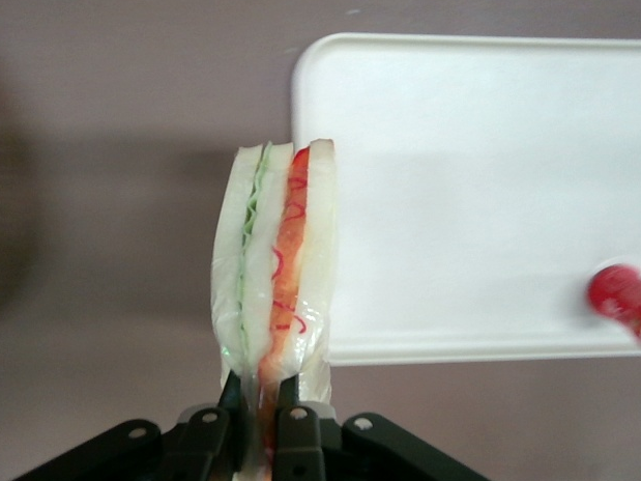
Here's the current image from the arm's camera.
- If you measured from the camera, would pixel [333, 180] or pixel [417, 361] be closer?
(a) pixel [417, 361]
(b) pixel [333, 180]
- b
- depth of pixel [601, 385] relative to pixel [304, 219], how much more
(a) 33in
(b) 59in
(c) 18in
(d) 10in
- d
- Find the distance between pixel [158, 345] and the camera.
(a) 3in
(b) 7in
(c) 1in
(d) 14in
- d
- What distance is pixel [216, 61] from the camera at?
(a) 4in
(b) 2in
(c) 11in
(d) 6in
- c
- Camera distance of pixel [28, 128]?
(a) 12in
(b) 7in
- a
- Not the pixel distance, the real one: how far is pixel [601, 385] from pixel [304, 219]?
(a) 16in
(b) 31in
- a
- need distance pixel [158, 345] to pixel [417, 361]
(a) 5in
(b) 9in
(c) 2in
(d) 3in
- b
